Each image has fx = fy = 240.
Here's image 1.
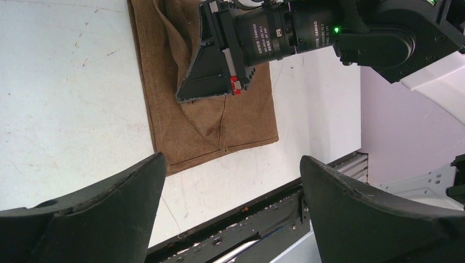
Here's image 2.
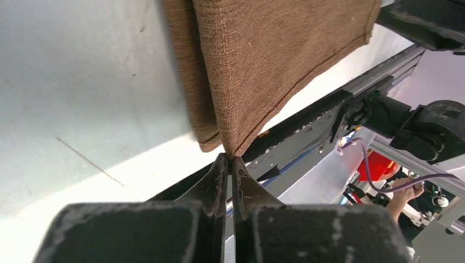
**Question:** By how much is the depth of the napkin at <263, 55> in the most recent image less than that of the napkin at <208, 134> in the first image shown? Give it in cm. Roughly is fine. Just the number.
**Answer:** 22

